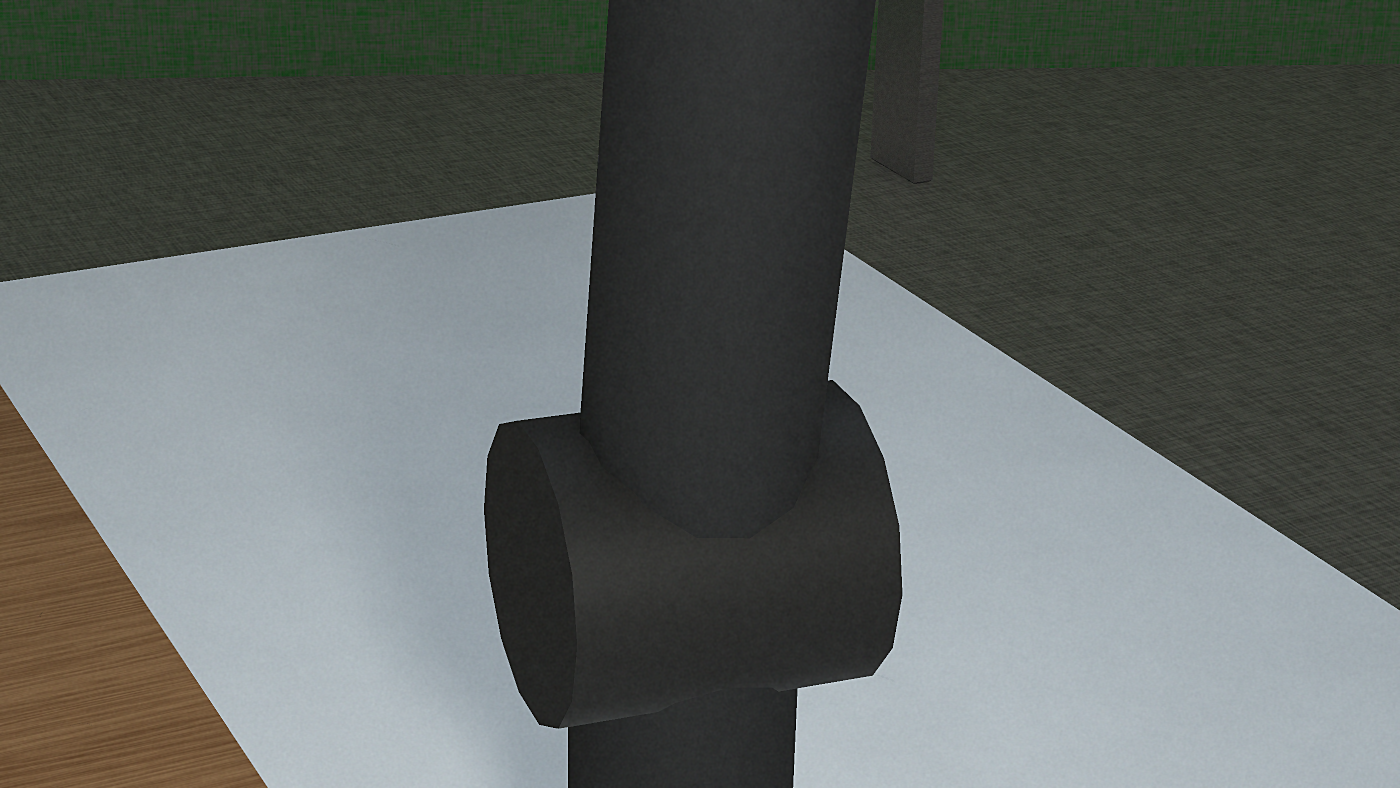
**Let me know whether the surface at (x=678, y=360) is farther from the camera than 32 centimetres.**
yes

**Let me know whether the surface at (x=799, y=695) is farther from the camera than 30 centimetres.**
yes

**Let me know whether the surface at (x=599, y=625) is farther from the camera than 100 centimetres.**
no

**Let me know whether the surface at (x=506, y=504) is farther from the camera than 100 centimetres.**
no

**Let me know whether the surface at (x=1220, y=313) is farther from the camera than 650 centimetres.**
no

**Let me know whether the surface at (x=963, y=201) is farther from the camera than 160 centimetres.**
yes

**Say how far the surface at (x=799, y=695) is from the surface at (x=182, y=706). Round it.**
Roughly 17 centimetres.

